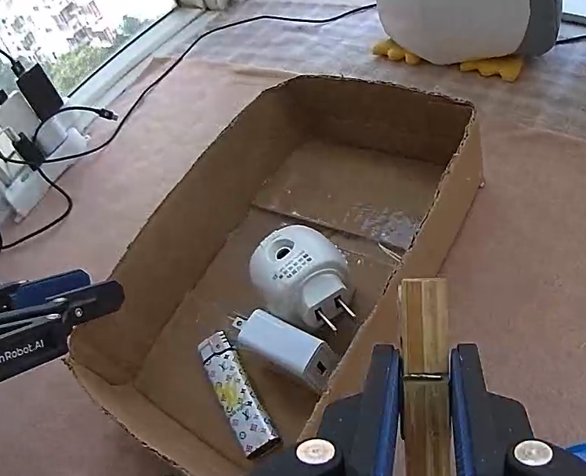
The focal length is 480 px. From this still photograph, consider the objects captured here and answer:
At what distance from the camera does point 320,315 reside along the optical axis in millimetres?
250

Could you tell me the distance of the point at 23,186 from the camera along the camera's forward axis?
20.63 inches

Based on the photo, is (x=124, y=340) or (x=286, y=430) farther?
(x=124, y=340)

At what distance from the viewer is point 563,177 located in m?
0.29

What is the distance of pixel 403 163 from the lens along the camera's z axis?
34.2cm

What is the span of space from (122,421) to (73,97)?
53.1cm

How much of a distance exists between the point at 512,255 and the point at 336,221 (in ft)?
0.40

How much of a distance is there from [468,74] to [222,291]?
27.8 centimetres

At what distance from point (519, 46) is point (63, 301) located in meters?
0.39

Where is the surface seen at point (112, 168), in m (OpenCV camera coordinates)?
(-0.202, -0.073, 0.504)

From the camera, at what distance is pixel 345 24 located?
20.60 inches

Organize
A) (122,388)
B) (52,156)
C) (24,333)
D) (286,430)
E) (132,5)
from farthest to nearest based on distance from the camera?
1. (132,5)
2. (52,156)
3. (122,388)
4. (286,430)
5. (24,333)

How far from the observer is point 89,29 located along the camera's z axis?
0.61 meters

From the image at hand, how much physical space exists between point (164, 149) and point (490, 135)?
1.042 feet

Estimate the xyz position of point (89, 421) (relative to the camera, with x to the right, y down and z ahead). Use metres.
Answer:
(-0.157, 0.130, 0.317)

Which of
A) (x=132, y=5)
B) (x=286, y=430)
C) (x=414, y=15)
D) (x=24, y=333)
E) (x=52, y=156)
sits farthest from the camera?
(x=132, y=5)

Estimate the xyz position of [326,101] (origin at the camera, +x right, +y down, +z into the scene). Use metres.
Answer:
(0.023, -0.103, 0.358)

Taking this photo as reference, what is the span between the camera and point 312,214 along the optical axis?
13.44 inches

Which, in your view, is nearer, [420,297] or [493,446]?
[493,446]

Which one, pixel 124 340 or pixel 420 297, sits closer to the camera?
pixel 420 297

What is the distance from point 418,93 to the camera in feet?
0.97

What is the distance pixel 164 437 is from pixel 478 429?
8.31 inches

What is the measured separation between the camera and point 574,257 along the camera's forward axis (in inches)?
9.96
